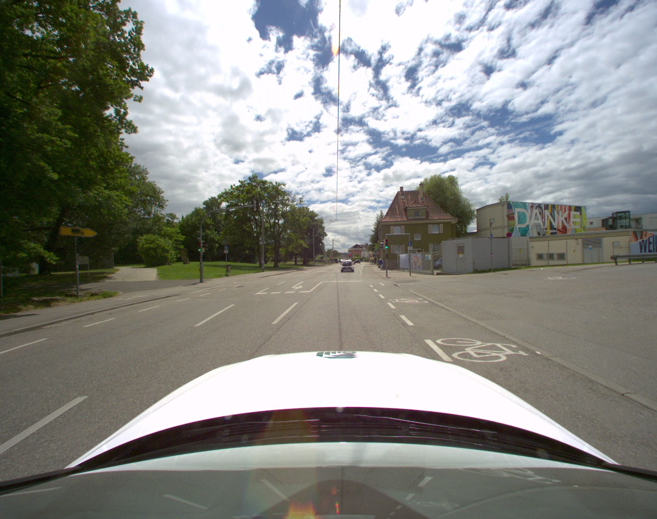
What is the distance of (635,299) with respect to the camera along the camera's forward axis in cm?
689

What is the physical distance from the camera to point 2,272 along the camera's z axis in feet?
40.1

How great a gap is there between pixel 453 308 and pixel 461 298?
6.26ft

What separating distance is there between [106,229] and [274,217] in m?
24.0

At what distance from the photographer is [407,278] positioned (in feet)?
62.3

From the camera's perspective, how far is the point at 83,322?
764cm

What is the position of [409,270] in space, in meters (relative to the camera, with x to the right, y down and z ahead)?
(8.33, 1.38, 26.77)

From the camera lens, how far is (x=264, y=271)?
38.7 metres

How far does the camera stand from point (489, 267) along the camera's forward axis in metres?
18.6

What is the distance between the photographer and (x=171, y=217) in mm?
57344

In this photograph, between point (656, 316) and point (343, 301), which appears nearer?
point (656, 316)

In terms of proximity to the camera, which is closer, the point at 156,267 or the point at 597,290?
the point at 597,290

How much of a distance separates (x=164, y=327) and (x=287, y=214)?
3806 centimetres

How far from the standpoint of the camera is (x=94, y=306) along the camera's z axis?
9.78 m

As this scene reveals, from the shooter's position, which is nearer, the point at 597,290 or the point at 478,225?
the point at 597,290

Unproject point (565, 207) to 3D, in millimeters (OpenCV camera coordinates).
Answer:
(42317, -9059, 44803)

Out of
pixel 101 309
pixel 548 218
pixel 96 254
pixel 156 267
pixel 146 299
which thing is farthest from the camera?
pixel 548 218

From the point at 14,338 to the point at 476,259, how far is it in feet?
72.9

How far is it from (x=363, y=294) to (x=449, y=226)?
95.7 feet

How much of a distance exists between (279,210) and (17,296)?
41310 millimetres

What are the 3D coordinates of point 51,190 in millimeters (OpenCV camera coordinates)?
(-11067, -2609, 9677)

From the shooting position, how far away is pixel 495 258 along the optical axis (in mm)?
18857

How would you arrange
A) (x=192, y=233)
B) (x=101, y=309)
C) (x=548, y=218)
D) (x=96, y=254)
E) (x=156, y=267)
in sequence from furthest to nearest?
(x=192, y=233) > (x=548, y=218) > (x=156, y=267) > (x=96, y=254) > (x=101, y=309)
